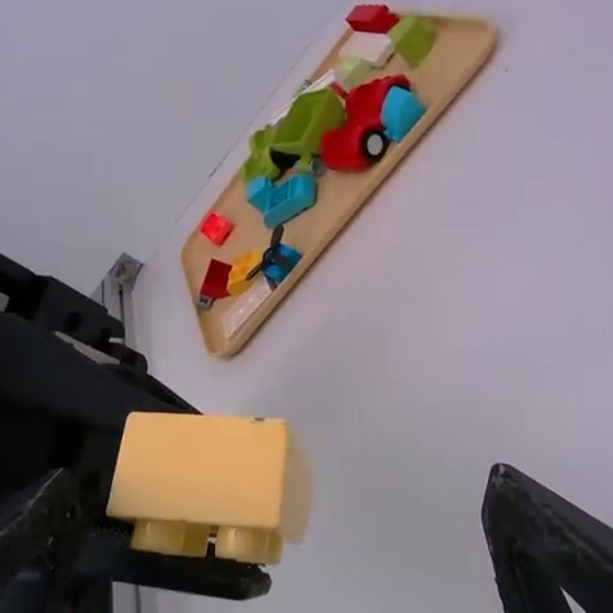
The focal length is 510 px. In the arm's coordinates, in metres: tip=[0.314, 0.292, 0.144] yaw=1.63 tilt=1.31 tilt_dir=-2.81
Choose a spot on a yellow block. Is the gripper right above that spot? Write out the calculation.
Yellow block: pixel (202, 468)
Going straight down, the gripper lands at: (282, 495)
Offset right in the picture ≈ -0.005 m
Offset up in the picture ≈ 0.002 m
Picture right, in the arm's axes = (cos(yaw), sin(yaw)) = (cos(1.63), sin(1.63)) = (-0.059, 0.998)
Picture up, in the arm's axes = (-sin(yaw), cos(yaw)) = (-0.998, -0.059)
Move = offset right * picture right + offset up * picture up = -0.005 * (-0.059, 0.998) + 0.002 * (-0.998, -0.059) = (-0.002, -0.005) m
New position = tip + move = (0.314, 0.292) + (-0.002, -0.005) = (0.312, 0.287) m
Distance to move = sqrt((-0.002)^2 + (-0.005)^2) = 0.005 m
Lined up (within 0.02 m)? 0.005 < 0.02, so yes
